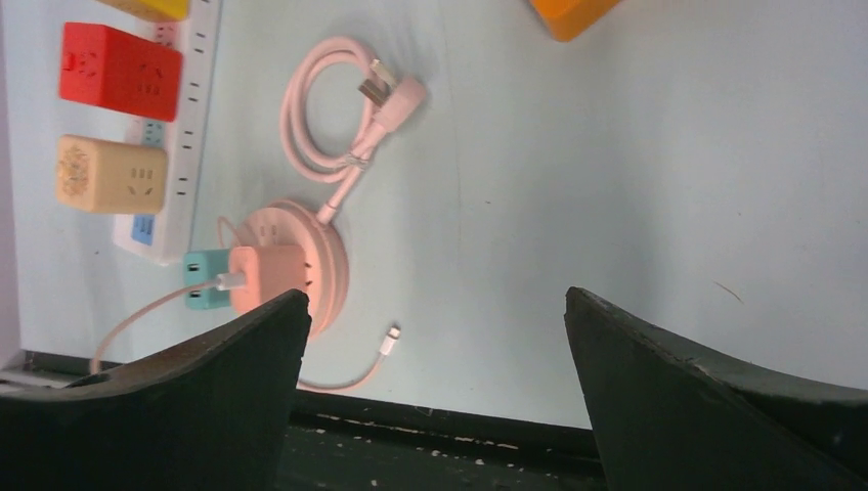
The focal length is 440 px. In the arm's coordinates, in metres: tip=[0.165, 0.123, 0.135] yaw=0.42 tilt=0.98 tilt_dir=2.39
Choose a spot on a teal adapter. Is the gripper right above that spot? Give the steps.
Teal adapter: at (206, 263)
Spot straight below the gripper: (544, 274)
Gap right in the picture ≈ -0.204 m
Gap up in the picture ≈ 0.004 m
Picture right, in the arm's axes = (cos(yaw), sin(yaw)) = (cos(0.42), sin(0.42)) = (0.913, 0.408)
Picture up, in the arm's axes = (-sin(yaw), cos(yaw)) = (-0.408, 0.913)
Move = gap right × picture right + gap up × picture up = -0.204 × (0.913, 0.408) + 0.004 × (-0.408, 0.913) = (-0.188, -0.080) m
New position = tip + move = (0.165, 0.123) + (-0.188, -0.080) = (-0.023, 0.043) m
Distance to move = √((-0.188)² + (-0.080)²) = 0.204 m
Lined up (within 0.02 m)? 0.204 ≥ 0.02, so no
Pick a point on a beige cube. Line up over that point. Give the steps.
Beige cube: at (110, 171)
Spot straight below the gripper: (544, 274)
Gap right in the picture ≈ -0.315 m
Gap up in the picture ≈ 0.073 m
Picture right, in the arm's axes = (cos(yaw), sin(yaw)) = (cos(0.42), sin(0.42)) = (0.913, 0.408)
Picture up, in the arm's axes = (-sin(yaw), cos(yaw)) = (-0.408, 0.913)
Move = gap right × picture right + gap up × picture up = -0.315 × (0.913, 0.408) + 0.073 × (-0.408, 0.913) = (-0.317, -0.062) m
New position = tip + move = (0.165, 0.123) + (-0.317, -0.062) = (-0.152, 0.061) m
Distance to move = √((-0.317)² + (-0.062)²) = 0.323 m
Lined up before moving (within 0.02 m)? 0.323 ≥ 0.02, so no
